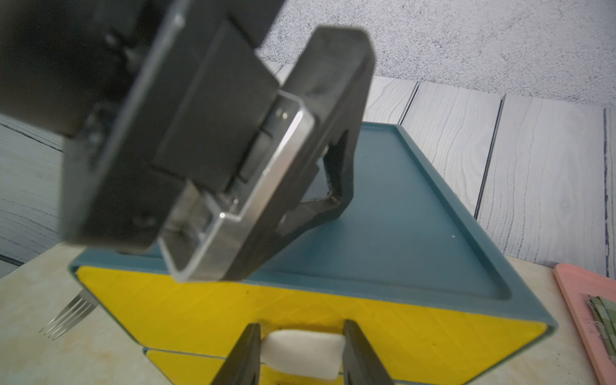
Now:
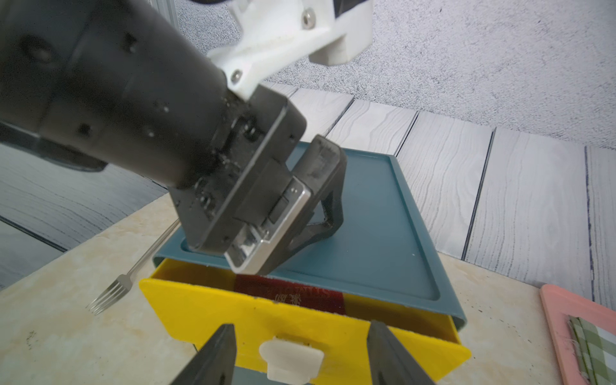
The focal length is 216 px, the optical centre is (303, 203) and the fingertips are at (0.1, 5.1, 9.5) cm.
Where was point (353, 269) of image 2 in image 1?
[375, 264]
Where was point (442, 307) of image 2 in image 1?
[521, 310]
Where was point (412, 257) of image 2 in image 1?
[454, 242]
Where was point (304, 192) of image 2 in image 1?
[303, 116]
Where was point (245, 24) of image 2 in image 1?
out of view
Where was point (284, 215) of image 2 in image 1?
[265, 163]
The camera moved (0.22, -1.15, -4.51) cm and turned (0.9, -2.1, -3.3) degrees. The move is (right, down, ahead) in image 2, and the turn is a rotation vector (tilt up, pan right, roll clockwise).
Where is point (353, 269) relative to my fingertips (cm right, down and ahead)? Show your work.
In image 1: (375, 264)
Lens distortion: small
With the camera's turn undone = (375, 264) rotated by (-0.9, 2.1, 3.3) degrees = (380, 273)
Parallax in x = 380 - 353 = 27 px
Pixels from centre = 380 - 303 = 77 px
Depth = (focal length × move right - pixels from centre × move ahead) / parallax = (216 × 0.22 - 77 × (-4.51)) / 27 = (47.52 - (-347.27)) / 27 = 394.79 / 27 = 14.6 cm
Right of the camera ≈ 3.3 cm
Down from the camera ≈ 4.2 cm
Offset = (right, down, depth) - fingertips = (3.3, 4.2, 14.6) - (0.1, 5.1, 9.5) = (3.2, -0.9, 5.1) cm
Would the fingertips close on that exact spot? no
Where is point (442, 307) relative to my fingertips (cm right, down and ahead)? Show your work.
In image 1: (521, 310)
Lens distortion: small
With the camera's turn undone = (521, 310) rotated by (-0.9, 2.1, 3.3) degrees = (533, 332)
Parallax in x = 533 - 442 = 91 px
Pixels from centre = 533 - 303 = 230 px
Depth = (focal length × move right - pixels from centre × move ahead) / parallax = (216 × 0.22 - 230 × (-4.51)) / 91 = (47.52 - (-1037.3)) / 91 = 1084.82 / 91 = 11.9 cm
Right of the camera ≈ 7.7 cm
Down from the camera ≈ 5.3 cm
Offset = (right, down, depth) - fingertips = (7.7, 5.3, 11.9) - (0.1, 5.1, 9.5) = (7.6, 0.2, 2.4) cm
Would the fingertips close on that exact spot? no
